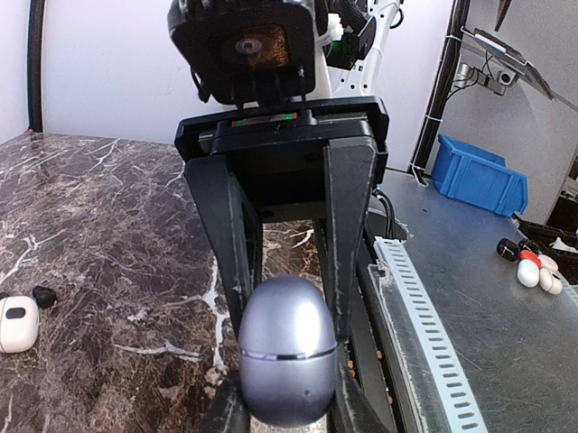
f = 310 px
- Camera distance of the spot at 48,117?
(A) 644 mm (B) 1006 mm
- A
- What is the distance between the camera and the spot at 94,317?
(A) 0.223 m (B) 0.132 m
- A
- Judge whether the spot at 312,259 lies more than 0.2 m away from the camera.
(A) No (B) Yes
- B
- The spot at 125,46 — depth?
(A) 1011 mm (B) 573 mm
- B
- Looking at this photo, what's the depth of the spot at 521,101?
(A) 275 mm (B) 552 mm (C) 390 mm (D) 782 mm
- D
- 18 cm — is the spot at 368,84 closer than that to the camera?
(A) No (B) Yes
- A
